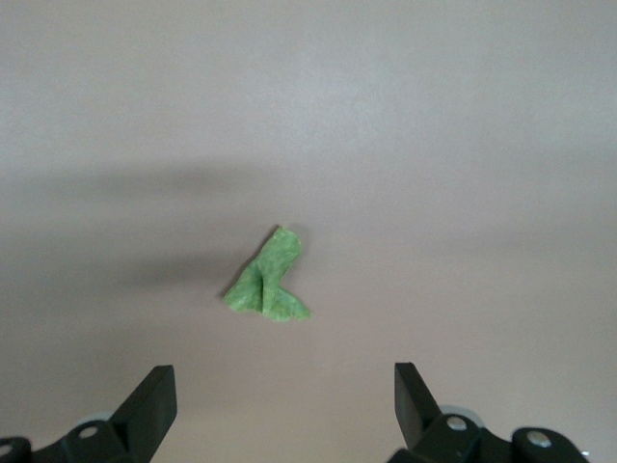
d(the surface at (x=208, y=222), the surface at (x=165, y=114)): 11.9 centimetres
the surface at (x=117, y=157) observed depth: 38.2 centimetres
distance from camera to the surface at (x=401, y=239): 44.1 centimetres
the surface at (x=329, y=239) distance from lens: 43.1 centimetres
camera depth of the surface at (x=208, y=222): 41.0 centimetres
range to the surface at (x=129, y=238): 40.5 centimetres
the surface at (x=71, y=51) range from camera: 35.3 centimetres
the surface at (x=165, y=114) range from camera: 37.7 centimetres
